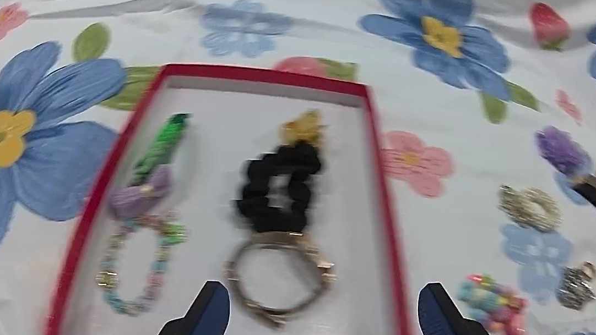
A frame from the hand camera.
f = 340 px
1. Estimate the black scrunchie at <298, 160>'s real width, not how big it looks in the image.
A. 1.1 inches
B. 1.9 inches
B
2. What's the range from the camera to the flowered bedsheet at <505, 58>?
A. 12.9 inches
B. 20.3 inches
B
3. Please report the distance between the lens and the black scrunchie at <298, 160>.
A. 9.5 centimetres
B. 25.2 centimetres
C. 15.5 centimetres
B
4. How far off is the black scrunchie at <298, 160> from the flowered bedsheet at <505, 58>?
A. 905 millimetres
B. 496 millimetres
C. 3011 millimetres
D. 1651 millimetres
B
